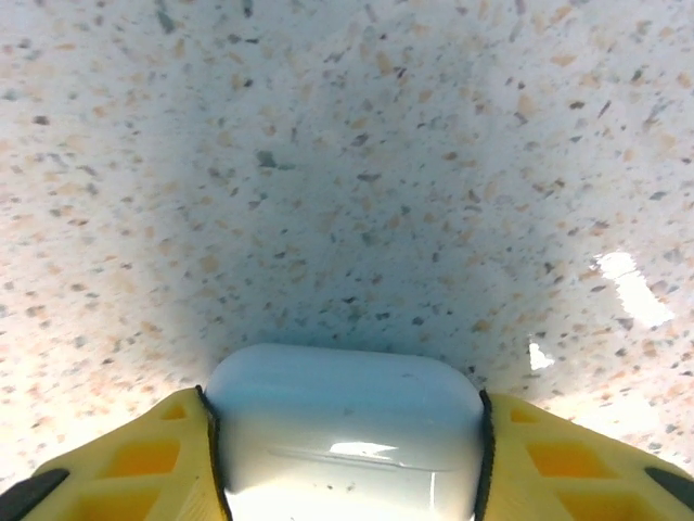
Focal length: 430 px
Question: Not the pixel distance, the real one: how far is point (x=555, y=94) from point (x=458, y=395)?
Answer: It's about 5.8cm.

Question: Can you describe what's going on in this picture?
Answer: A glossy white object with rounded corners is between two yellow gripper fingers at the bottom of the view. Behind it is a pale surface speckled with brown, tan and grey flecks. A soft shadow falls across the middle, and there are a few bright reflections on the right.

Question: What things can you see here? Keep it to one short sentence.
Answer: A shiny white rounded object, two yellow gripper fingers and a speckled pale surface.

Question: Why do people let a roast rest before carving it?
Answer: So it keeps more of its juices.

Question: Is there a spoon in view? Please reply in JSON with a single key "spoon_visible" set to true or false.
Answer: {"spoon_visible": false}

